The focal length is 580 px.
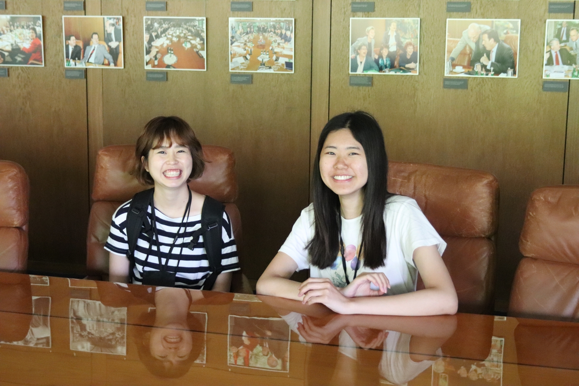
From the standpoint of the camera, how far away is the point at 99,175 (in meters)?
2.38

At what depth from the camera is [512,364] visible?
1232mm

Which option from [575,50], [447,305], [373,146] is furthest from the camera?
[575,50]

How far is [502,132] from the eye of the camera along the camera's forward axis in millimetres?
3320

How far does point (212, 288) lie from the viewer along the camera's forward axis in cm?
215

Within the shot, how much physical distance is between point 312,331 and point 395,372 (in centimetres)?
27

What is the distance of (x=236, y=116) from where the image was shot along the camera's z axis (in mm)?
3604

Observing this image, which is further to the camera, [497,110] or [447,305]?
[497,110]

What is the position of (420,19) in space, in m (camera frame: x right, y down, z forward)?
(0.74, -0.98, 3.31)

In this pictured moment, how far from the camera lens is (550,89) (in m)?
3.22

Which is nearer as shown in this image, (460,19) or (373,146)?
(373,146)

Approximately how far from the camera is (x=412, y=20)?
331 centimetres

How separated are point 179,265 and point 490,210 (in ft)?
3.63

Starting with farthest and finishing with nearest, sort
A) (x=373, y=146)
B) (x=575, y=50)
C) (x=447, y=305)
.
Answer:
1. (x=575, y=50)
2. (x=373, y=146)
3. (x=447, y=305)

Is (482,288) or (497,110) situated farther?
(497,110)

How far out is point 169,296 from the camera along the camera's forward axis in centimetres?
161

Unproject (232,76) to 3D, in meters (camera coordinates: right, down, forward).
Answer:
(-0.35, -0.71, 3.55)

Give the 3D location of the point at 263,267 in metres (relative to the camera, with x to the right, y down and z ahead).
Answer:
(-0.16, 0.47, 3.70)

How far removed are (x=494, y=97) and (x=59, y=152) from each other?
2.74 metres

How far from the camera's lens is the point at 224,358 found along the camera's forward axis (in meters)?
1.24

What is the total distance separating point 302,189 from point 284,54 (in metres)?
0.82

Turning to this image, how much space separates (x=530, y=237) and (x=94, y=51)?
9.66 ft

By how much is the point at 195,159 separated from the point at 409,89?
165cm
